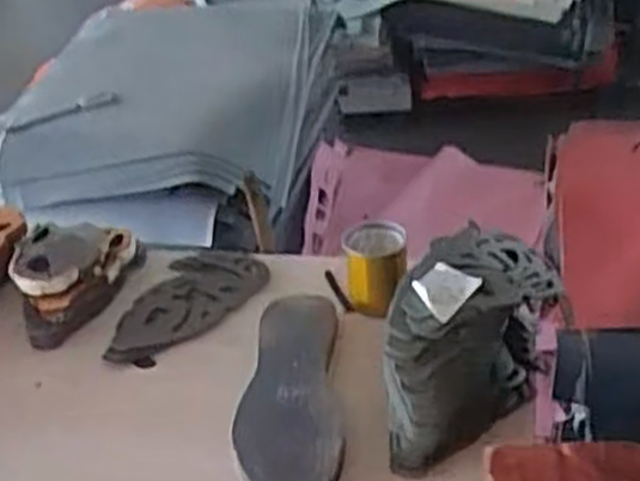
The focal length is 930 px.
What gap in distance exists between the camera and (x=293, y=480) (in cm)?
87.2

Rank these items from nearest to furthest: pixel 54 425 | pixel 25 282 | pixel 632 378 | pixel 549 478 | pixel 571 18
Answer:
pixel 549 478, pixel 54 425, pixel 25 282, pixel 632 378, pixel 571 18

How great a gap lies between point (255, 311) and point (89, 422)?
231 millimetres

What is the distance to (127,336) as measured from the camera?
3.707ft

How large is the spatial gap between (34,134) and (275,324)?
46.72 inches

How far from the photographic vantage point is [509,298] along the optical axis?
86.8cm

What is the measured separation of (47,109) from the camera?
2.12 m

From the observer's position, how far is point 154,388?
3.394 feet

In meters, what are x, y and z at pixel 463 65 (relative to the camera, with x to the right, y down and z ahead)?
(0.431, -0.525, 2.795)

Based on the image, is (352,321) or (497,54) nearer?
(352,321)

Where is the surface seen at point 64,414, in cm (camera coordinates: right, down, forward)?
(-27.8, 19.0, 103.0)

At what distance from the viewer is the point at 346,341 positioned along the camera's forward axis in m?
1.13

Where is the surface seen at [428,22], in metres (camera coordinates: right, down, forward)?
(0.309, -0.618, 2.649)

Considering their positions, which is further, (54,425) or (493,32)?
(493,32)

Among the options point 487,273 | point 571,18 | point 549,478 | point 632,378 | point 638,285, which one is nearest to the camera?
point 549,478

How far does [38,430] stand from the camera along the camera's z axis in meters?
1.02

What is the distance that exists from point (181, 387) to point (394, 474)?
26.3 centimetres

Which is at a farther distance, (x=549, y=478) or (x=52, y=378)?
(x=52, y=378)

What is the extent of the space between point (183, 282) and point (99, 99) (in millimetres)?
1010

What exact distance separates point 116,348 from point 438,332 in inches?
17.38

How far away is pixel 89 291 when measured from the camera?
3.833 feet

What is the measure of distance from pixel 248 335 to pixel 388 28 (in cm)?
186.8

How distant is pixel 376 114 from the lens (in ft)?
9.73
